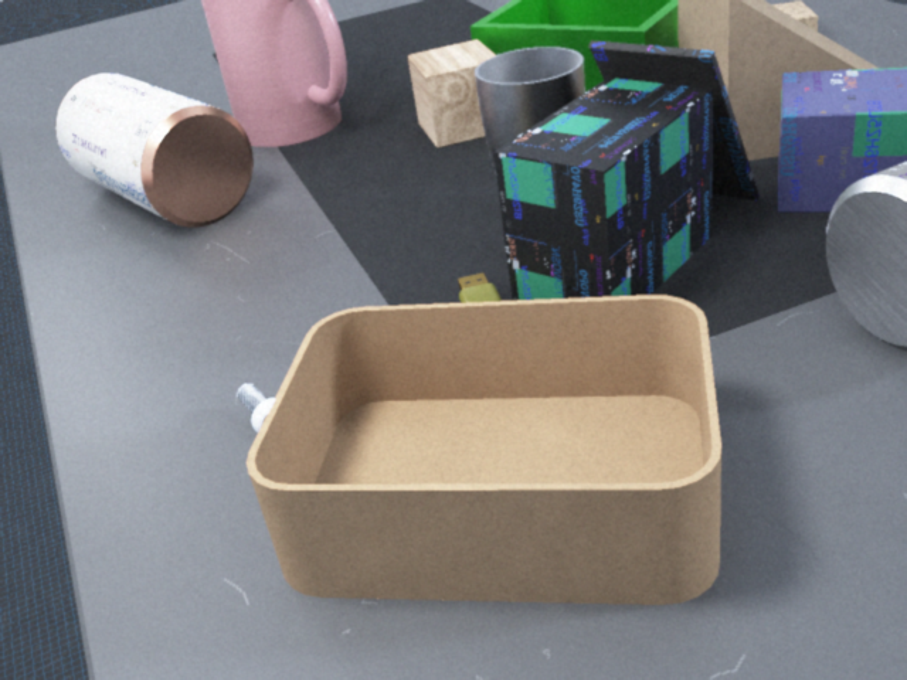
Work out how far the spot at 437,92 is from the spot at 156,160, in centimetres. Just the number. 16.5
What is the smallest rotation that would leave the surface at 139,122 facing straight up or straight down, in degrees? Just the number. 31
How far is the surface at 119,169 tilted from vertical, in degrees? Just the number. 9
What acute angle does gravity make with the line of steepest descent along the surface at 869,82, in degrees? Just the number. 90
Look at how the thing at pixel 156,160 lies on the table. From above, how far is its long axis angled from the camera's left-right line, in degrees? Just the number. 48
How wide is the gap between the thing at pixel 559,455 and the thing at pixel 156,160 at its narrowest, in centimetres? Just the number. 20.1
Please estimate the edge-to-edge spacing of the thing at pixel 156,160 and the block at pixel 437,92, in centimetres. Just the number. 10.7
